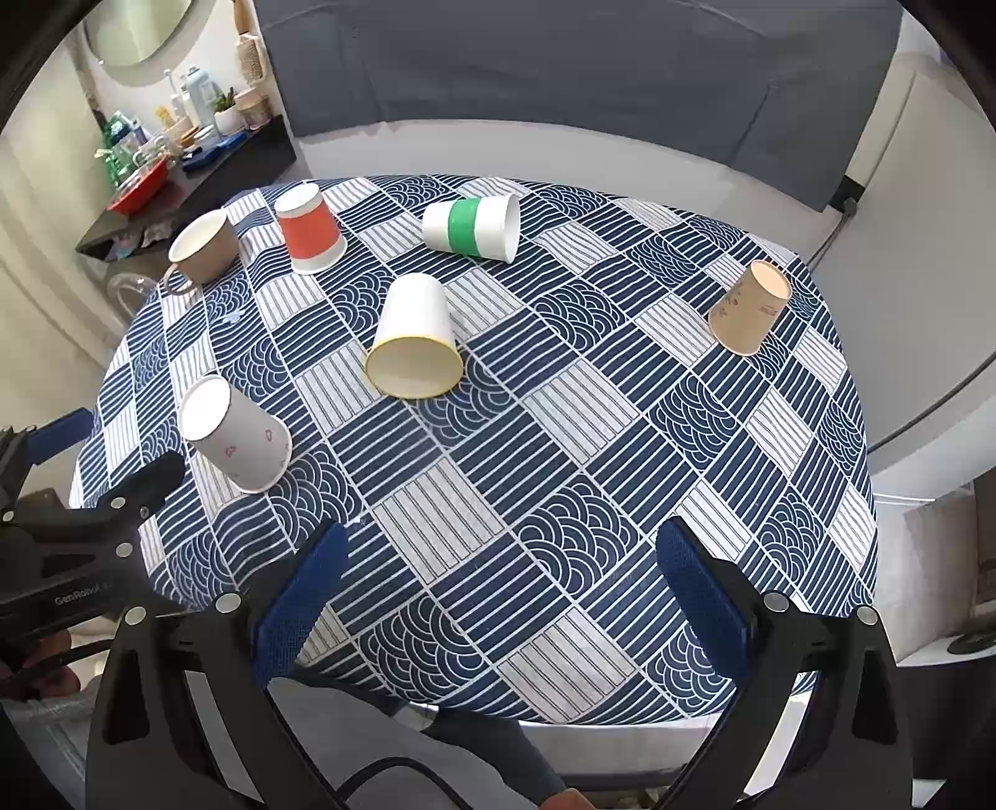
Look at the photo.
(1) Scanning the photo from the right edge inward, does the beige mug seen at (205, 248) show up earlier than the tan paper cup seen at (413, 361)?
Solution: No
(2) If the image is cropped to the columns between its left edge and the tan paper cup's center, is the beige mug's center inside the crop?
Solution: Yes
